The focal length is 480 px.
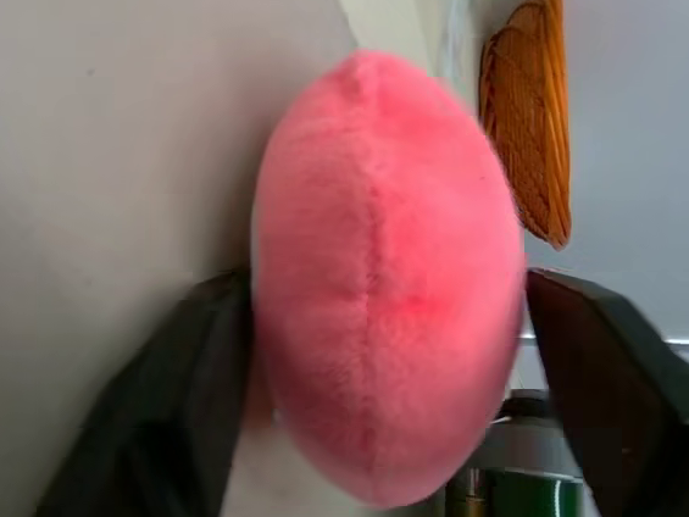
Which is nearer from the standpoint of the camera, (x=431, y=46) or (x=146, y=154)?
(x=146, y=154)

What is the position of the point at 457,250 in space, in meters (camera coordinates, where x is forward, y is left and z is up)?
(0.077, -0.018, 0.001)

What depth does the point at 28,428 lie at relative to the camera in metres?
0.064

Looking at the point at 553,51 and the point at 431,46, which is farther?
the point at 553,51

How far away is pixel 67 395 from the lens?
6.8 centimetres

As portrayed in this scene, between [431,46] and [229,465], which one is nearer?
[229,465]

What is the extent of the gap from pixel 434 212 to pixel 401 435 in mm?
35

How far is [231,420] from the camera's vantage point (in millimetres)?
77

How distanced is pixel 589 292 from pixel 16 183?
90 mm

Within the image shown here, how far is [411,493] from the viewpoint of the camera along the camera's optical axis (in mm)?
81

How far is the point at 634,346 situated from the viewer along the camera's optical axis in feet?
0.228

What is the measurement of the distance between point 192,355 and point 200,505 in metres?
0.022

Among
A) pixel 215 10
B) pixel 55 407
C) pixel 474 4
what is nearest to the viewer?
pixel 55 407

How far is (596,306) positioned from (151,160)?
7.8cm

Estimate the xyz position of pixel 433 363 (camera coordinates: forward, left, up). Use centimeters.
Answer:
(7.3, -1.4, -1.6)

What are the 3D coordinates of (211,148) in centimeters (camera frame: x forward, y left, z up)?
(9.4, 2.6, 2.2)

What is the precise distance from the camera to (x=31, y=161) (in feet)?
0.213

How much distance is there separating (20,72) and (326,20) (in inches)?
3.75

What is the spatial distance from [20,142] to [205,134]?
34 mm

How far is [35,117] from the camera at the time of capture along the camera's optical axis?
0.215 feet

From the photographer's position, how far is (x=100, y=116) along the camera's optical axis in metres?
0.074

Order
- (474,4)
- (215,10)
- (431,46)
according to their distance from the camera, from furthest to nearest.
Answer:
(474,4), (431,46), (215,10)

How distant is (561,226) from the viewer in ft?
1.415
